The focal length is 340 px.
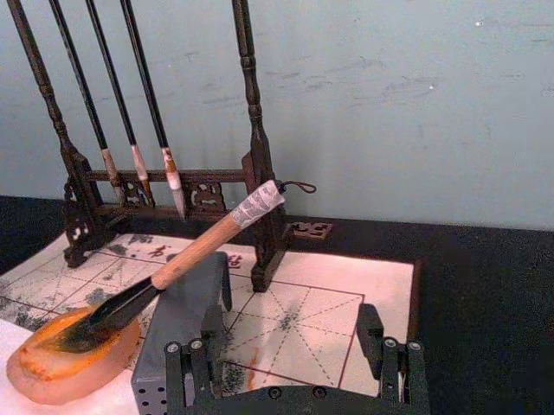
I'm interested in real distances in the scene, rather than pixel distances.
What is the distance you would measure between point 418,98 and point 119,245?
0.404 meters

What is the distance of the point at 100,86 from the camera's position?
0.490 metres

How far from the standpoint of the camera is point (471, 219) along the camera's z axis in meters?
0.380

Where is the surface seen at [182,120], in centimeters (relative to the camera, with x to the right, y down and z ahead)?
(-12.8, -12.1, 47.1)

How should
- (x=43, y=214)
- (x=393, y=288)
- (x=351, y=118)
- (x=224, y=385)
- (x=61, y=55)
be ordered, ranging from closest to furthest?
(x=224, y=385)
(x=393, y=288)
(x=351, y=118)
(x=61, y=55)
(x=43, y=214)

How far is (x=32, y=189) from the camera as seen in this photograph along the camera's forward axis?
693mm

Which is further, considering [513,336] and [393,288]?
[393,288]

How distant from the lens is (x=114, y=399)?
24.5 cm

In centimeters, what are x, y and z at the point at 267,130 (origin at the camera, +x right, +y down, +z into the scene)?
(-0.9, -9.7, 42.9)

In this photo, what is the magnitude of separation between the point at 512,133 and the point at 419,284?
17.6 centimetres

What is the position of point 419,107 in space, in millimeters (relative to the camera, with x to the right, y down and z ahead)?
(149, -104, 351)

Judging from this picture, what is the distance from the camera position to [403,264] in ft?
1.082

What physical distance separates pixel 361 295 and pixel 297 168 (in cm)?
19.2

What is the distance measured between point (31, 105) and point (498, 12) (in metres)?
0.666

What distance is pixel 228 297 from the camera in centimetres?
30.3

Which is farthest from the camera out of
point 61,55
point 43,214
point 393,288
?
point 43,214

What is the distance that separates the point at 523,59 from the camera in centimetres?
30.2

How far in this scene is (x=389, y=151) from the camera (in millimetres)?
382

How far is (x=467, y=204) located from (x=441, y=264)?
3.63 inches

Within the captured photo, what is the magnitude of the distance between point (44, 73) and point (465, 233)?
487 mm

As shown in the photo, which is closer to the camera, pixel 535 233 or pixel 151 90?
pixel 151 90

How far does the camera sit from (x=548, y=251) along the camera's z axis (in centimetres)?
32.0

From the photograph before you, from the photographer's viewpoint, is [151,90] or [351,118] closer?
[151,90]
